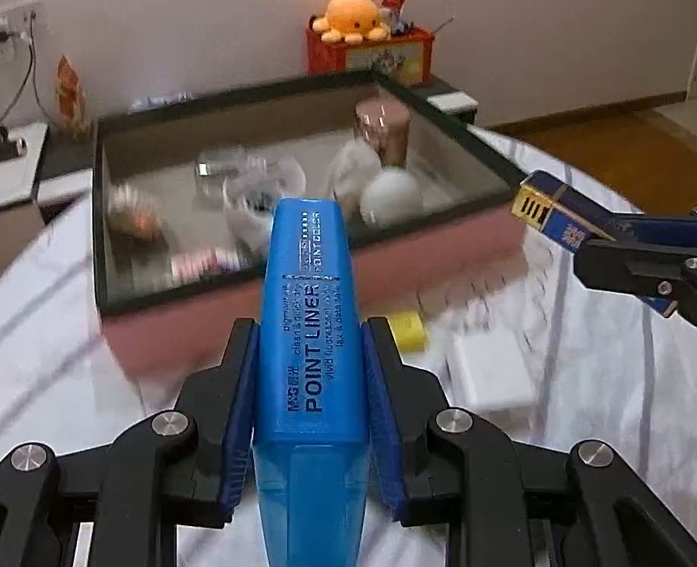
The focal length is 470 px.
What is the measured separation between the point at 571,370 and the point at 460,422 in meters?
0.209

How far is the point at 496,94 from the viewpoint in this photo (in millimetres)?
1759

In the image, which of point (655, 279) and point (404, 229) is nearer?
point (655, 279)

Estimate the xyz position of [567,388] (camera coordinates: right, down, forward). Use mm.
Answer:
(127, 64, 251)

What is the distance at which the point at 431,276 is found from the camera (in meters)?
0.303

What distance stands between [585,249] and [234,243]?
24.2 cm

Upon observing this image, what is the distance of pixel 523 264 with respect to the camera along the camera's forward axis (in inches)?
12.78

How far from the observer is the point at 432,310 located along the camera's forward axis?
0.972 ft

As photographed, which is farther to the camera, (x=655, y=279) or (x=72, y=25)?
(x=72, y=25)

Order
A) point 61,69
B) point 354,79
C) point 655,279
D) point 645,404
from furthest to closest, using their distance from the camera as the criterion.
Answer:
point 61,69
point 354,79
point 645,404
point 655,279

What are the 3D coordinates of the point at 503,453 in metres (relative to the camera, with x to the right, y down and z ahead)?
(0.028, 0.031, 0.079)

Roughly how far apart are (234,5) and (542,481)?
1355 mm

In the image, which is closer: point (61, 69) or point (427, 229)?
point (427, 229)

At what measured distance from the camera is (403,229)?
26.5cm

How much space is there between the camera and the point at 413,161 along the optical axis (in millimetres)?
415

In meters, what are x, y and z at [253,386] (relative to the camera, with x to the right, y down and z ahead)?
(-0.022, 0.025, 0.110)

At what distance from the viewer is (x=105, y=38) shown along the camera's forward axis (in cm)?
101.5

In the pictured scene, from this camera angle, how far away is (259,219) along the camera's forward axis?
11.50 inches

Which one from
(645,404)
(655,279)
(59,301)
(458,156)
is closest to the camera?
(655,279)

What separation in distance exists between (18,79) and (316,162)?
1.090 m

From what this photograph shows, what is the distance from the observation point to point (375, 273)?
0.910ft

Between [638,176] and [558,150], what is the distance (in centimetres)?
39.7

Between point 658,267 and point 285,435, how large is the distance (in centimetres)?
13.1
